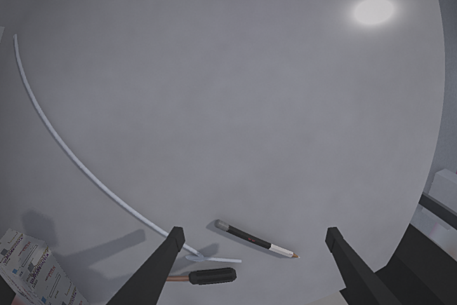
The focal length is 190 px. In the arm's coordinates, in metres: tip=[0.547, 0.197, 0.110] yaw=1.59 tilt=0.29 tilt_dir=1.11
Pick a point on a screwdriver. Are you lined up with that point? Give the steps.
Screwdriver: pixel (207, 276)
Spot straight below the gripper: (241, 201)
Gap right in the picture ≈ -0.045 m
Gap up in the picture ≈ -0.089 m
Picture right, in the arm's axes = (cos(yaw), sin(yaw)) = (cos(1.59), sin(1.59)) = (-0.019, 1.000)
Picture up, in the arm's axes = (-sin(yaw), cos(yaw)) = (-1.000, -0.019)
Move = gap right × picture right + gap up × picture up = -0.045 × (-0.019, 1.000) + (-0.089) × (-1.000, -0.019) = (0.090, -0.043) m
Target = tip + move = (0.547, 0.197) + (0.090, -0.043) = (0.637, 0.154) m
Distance to move = √(0.090² + (-0.043)²) = 0.100 m
Lined up (within 0.02 m)? 0.100 ≥ 0.02, so no
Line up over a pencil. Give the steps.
Pencil: pixel (252, 239)
Spot straight below the gripper: (241, 201)
Gap right in the picture ≈ 0.008 m
Gap up in the picture ≈ -0.043 m
Picture right, in the arm's axes = (cos(yaw), sin(yaw)) = (cos(1.59), sin(1.59)) = (-0.019, 1.000)
Picture up, in the arm's axes = (-sin(yaw), cos(yaw)) = (-1.000, -0.019)
Move = gap right × picture right + gap up × picture up = 0.008 × (-0.019, 1.000) + (-0.043) × (-1.000, -0.019) = (0.043, 0.009) m
Target = tip + move = (0.547, 0.197) + (0.043, 0.009) = (0.590, 0.206) m
Distance to move = √(0.043² + 0.009²) = 0.044 m
Already lined up (within 0.02 m)? 0.044 ≥ 0.02, so no
